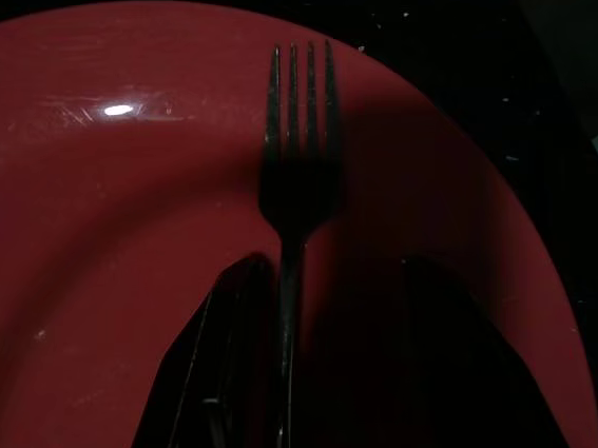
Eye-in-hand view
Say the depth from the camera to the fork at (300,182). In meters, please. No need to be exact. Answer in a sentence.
Looking through the camera, the fork at (300,182) is about 0.12 m away.
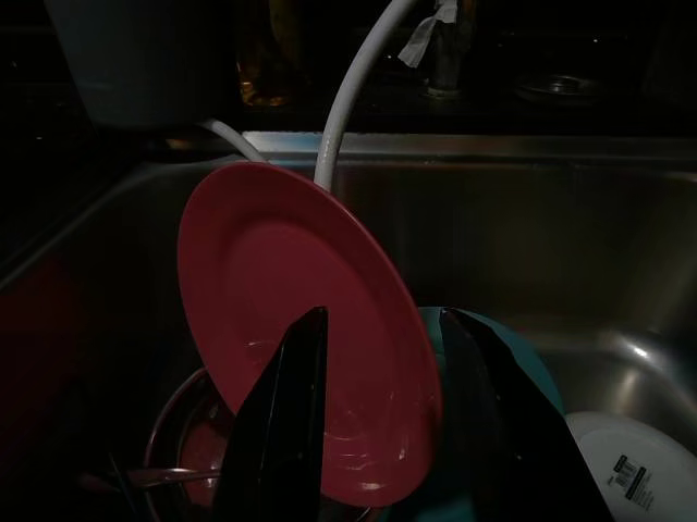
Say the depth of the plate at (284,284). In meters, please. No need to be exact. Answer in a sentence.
Looking through the camera, the plate at (284,284) is about 0.25 m away.
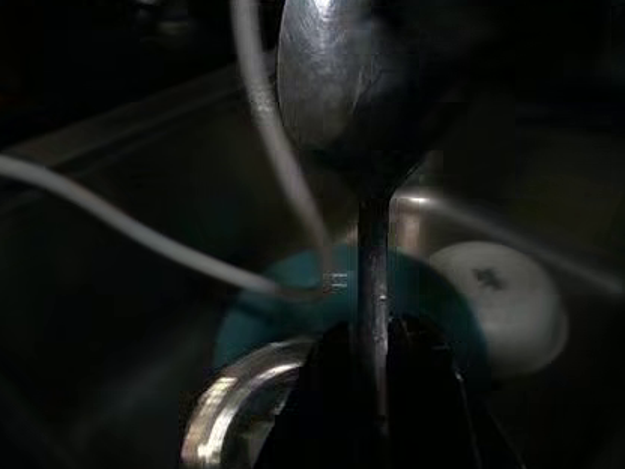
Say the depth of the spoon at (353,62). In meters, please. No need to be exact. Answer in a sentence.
Looking through the camera, the spoon at (353,62) is about 0.12 m away.
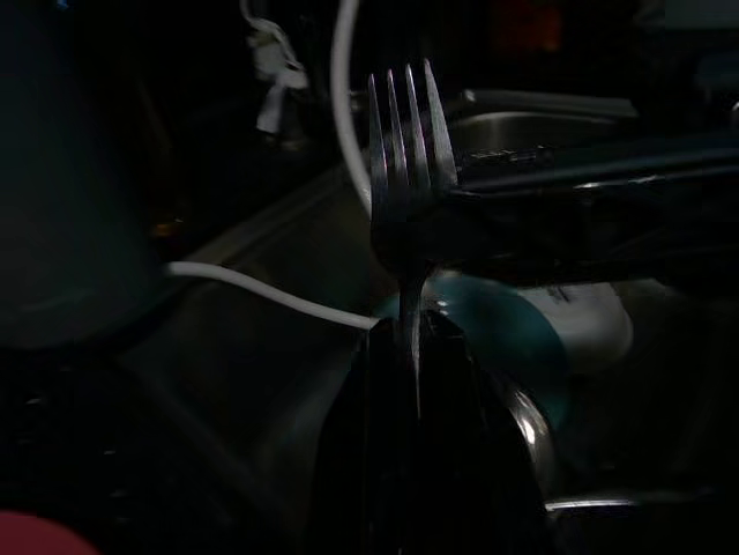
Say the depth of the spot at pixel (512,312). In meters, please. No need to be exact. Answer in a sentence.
Looking through the camera, the spot at pixel (512,312) is about 0.50 m away.
